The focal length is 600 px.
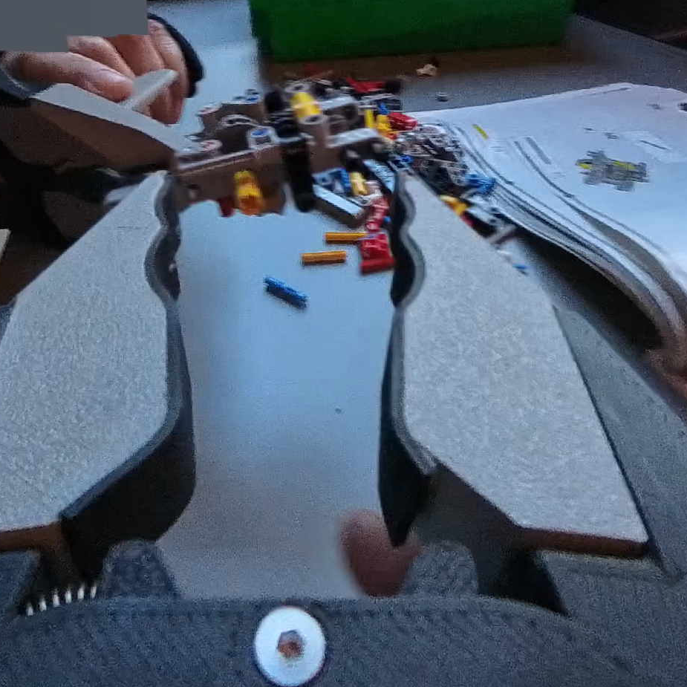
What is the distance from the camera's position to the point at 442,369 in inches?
3.37

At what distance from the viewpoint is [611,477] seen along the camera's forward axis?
0.076 meters

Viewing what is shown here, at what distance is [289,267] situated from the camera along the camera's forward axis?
0.301m

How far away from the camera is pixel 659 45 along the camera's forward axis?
1.717 feet

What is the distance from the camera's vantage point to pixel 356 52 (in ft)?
1.665

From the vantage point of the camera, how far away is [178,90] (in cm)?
26.7

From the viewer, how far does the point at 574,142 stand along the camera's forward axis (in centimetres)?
38.9

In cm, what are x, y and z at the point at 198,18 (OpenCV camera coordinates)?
(-16.6, -37.8, 61.5)

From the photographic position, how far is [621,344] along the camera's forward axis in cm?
26.7

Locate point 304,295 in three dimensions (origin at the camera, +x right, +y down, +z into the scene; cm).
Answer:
(-1.9, -2.7, 27.9)

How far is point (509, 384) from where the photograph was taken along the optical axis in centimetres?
8.4

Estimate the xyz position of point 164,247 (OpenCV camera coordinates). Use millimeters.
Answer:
(-33, -19, 106)
